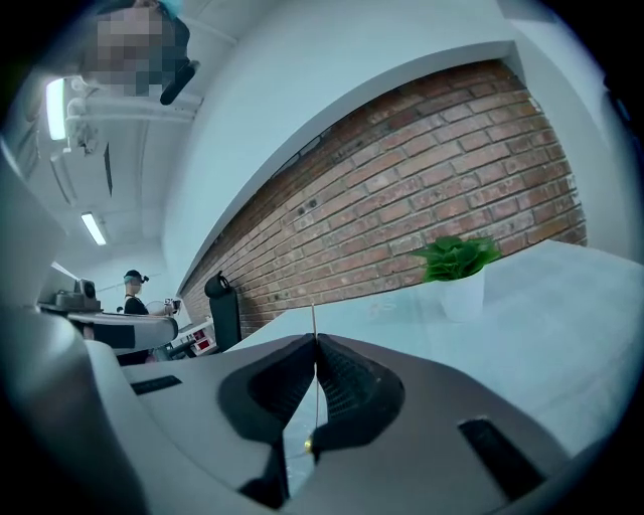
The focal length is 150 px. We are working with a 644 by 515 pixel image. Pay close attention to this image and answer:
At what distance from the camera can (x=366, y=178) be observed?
492 millimetres

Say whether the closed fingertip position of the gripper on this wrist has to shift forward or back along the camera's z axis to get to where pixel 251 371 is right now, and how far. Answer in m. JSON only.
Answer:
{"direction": "back", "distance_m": 0.051}

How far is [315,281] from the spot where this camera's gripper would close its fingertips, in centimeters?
58.9

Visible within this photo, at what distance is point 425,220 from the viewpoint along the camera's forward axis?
42.5 centimetres

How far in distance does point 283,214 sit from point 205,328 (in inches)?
65.37

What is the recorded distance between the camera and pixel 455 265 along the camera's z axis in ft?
0.648

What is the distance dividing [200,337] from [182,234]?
1.179m

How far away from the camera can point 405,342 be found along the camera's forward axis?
252 mm

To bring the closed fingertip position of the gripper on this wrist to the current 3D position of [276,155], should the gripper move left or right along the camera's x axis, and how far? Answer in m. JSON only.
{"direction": "left", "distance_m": 0.171}

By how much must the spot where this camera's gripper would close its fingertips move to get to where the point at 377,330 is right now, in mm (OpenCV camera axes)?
(145, 121, 227)

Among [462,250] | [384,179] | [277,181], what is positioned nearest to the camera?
[462,250]

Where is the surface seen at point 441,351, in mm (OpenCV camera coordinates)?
(197, 153, 186)

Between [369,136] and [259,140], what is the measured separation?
45.9 centimetres

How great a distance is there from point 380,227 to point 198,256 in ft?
5.171

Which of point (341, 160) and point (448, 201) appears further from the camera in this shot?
point (341, 160)

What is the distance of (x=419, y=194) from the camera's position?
1.372 ft

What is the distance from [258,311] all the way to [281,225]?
65.5 centimetres

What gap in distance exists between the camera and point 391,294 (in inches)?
19.49

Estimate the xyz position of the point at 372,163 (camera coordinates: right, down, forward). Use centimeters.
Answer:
(18.3, -33.3, 46.8)

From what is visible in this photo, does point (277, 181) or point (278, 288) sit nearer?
point (277, 181)

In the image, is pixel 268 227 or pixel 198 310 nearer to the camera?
pixel 268 227

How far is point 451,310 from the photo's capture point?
22.8 centimetres

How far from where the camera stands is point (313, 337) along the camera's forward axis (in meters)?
0.102

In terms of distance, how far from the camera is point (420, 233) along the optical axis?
44.1 cm

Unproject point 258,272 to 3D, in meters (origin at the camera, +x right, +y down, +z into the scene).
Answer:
(-0.391, 0.087, 0.911)

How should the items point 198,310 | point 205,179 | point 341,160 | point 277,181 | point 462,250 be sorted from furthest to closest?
point 198,310
point 205,179
point 277,181
point 341,160
point 462,250

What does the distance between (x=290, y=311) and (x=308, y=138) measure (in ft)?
2.675
